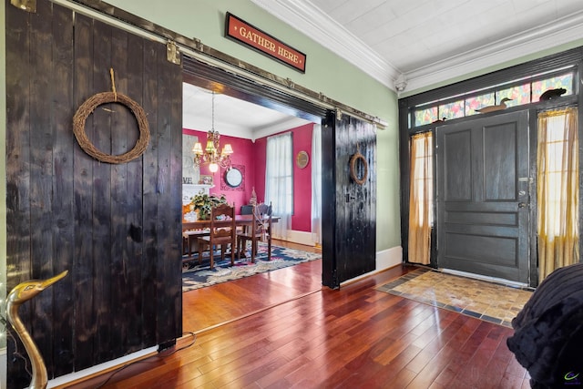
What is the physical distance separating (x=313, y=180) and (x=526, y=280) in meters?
3.88

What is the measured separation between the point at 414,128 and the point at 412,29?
1.56 metres

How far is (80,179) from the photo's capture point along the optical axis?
1.52 metres

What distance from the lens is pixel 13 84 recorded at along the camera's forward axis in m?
1.33

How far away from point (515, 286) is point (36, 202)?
183 inches

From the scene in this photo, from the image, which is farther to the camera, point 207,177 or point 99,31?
point 207,177

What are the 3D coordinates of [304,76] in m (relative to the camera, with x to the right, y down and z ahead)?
(0.14, -1.29, 2.84)

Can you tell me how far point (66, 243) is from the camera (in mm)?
1476

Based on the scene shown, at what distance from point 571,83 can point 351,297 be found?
3.50 m

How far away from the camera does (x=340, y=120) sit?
321 cm

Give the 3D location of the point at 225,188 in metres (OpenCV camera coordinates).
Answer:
(-1.76, -0.17, 6.95)

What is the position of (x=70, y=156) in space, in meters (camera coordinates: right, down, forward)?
(-1.26, -0.22, 1.49)

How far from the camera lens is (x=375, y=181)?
379 cm

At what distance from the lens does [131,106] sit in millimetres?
1670

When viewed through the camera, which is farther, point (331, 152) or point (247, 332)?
point (331, 152)

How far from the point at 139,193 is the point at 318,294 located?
212cm

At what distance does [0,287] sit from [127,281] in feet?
1.82

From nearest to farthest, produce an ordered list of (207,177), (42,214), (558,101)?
1. (42,214)
2. (558,101)
3. (207,177)

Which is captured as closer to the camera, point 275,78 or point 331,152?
point 275,78

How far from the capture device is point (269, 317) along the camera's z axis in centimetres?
238

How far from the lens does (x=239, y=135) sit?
725 cm

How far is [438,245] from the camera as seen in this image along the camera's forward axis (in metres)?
3.91

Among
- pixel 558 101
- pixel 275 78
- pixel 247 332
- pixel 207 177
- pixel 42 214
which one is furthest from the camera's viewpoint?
pixel 207 177
